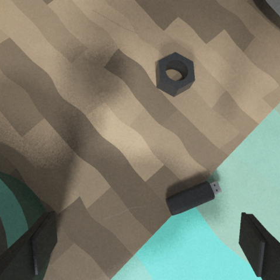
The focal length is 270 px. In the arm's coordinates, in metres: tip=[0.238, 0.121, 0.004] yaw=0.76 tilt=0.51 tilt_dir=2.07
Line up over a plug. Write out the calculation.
Plug: at (192, 197)
Going straight down, the gripper lands at: (135, 221)
Gap right in the picture ≈ 0.037 m
Gap up in the picture ≈ 0.016 m
Picture right, in the arm's axes = (cos(yaw), sin(yaw)) = (cos(0.76), sin(0.76)) = (0.725, 0.689)
Picture up, in the arm's axes = (-sin(yaw), cos(yaw)) = (-0.689, 0.725)
Move = gap right × picture right + gap up × picture up = 0.037 × (0.725, 0.689) + 0.016 × (-0.689, 0.725) = (0.016, 0.037) m
Goal = tip + move = (0.238, 0.121) + (0.016, 0.037) = (0.254, 0.158) m
Length of the move = √(0.016² + 0.037²) = 0.040 m
Lined up already (within 0.02 m)? 0.040 ≥ 0.02, so no
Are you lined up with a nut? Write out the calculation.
Nut: at (179, 66)
Going straight down, the gripper lands at: (135, 221)
Gap right in the picture ≈ 0.030 m
Gap up in the picture ≈ 0.112 m
Picture right, in the arm's axes = (cos(yaw), sin(yaw)) = (cos(0.76), sin(0.76)) = (0.725, 0.689)
Picture up, in the arm's axes = (-sin(yaw), cos(yaw)) = (-0.689, 0.725)
Move = gap right × picture right + gap up × picture up = 0.030 × (0.725, 0.689) + 0.112 × (-0.689, 0.725) = (-0.055, 0.102) m
Goal = tip + move = (0.238, 0.121) + (-0.055, 0.102) = (0.183, 0.223) m
Length of the move = √((-0.055)² + 0.102²) = 0.116 m
Lined up (within 0.02 m)? 0.116 ≥ 0.02, so no
